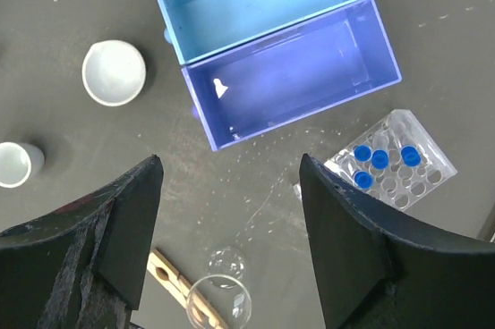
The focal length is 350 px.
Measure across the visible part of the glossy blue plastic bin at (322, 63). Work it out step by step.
Actual size ≈ 16.8 cm
Edges: (197, 110), (387, 38)
Size in pixels = sqrt((387 - 197)^2 + (110 - 38)^2) = 203 px
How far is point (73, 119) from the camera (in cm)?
37.4
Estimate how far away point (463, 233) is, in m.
0.36
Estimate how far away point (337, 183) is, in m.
0.11
